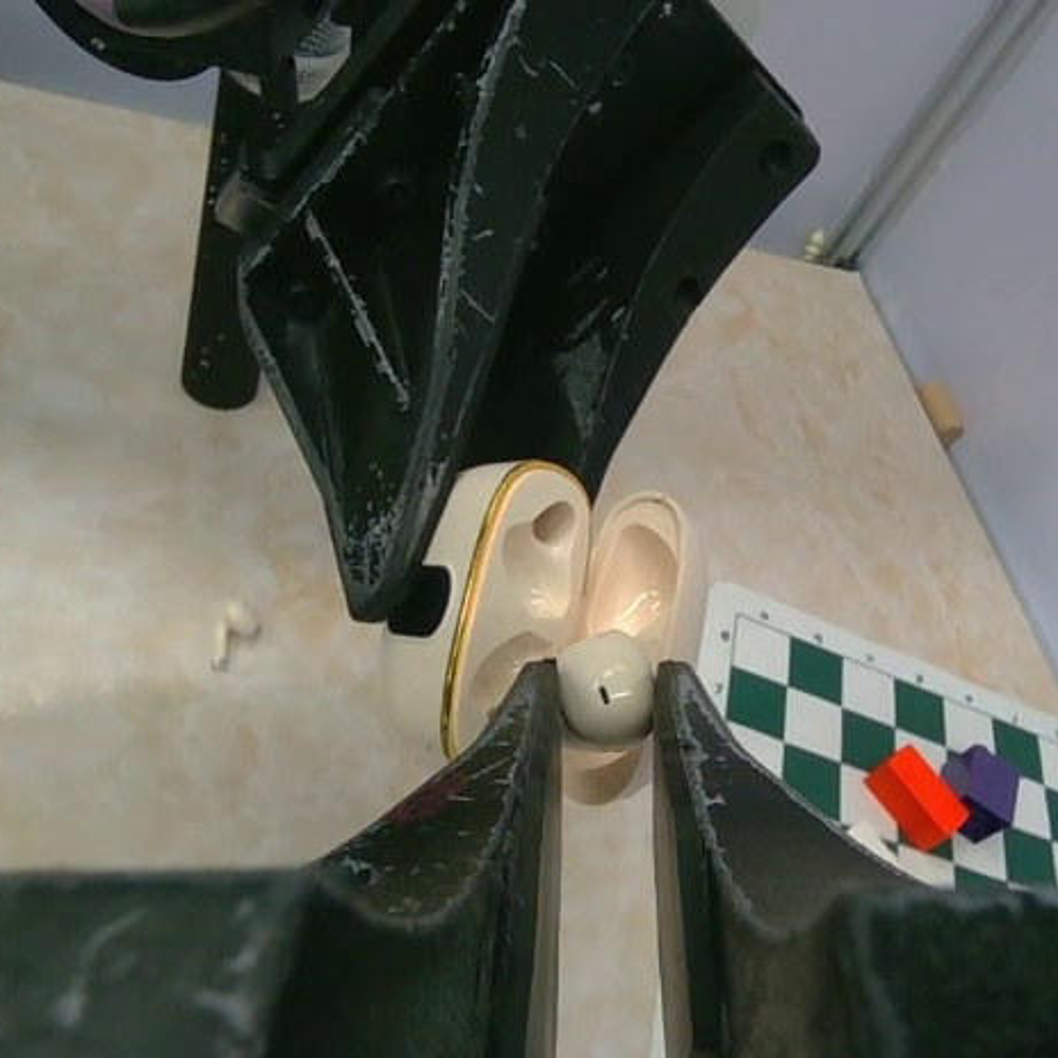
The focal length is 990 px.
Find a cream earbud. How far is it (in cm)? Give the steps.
Pixel: (605, 680)
Endpoints: (605, 632), (605, 746)
Size in the image = 746 - 632 = 114 px
Physical size ≈ 1.7 cm
Depth = focal length · physical size / size in the image = 990 · 1.7 / 114 = 14.8 cm
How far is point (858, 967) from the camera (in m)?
0.03
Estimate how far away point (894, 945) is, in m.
0.03
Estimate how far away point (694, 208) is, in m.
0.19
